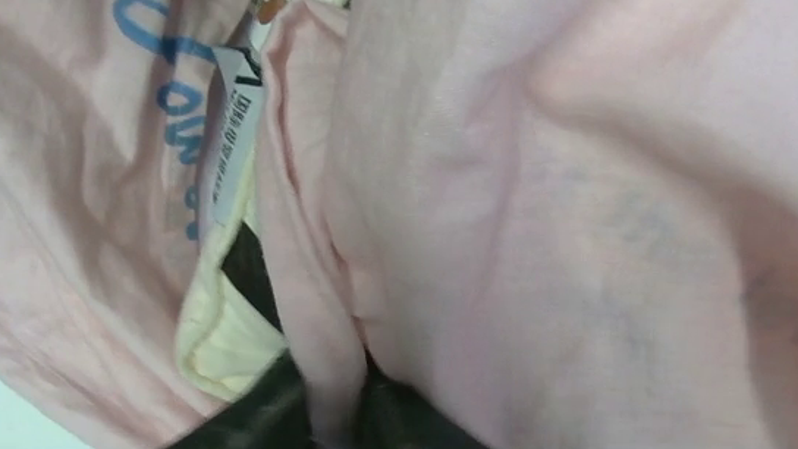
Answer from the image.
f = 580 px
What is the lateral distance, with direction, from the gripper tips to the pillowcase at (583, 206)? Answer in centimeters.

5.7 centimeters right

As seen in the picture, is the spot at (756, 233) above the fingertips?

yes

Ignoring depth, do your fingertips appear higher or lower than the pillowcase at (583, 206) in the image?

lower

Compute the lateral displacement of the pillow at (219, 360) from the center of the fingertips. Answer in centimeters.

3.1 centimeters left

